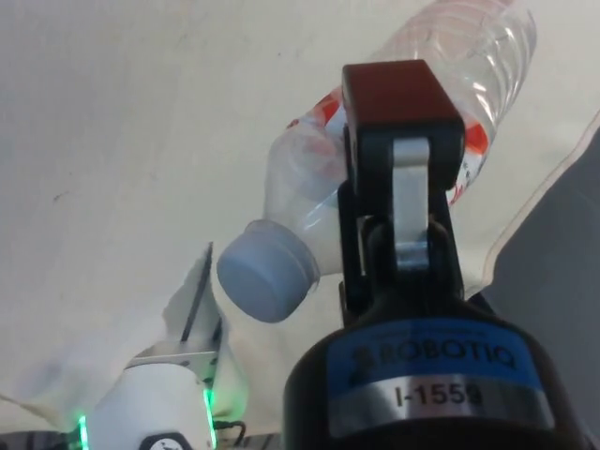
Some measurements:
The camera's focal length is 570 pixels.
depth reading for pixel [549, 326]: 1.18 m
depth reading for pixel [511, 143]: 0.65 m
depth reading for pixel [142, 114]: 0.47 m
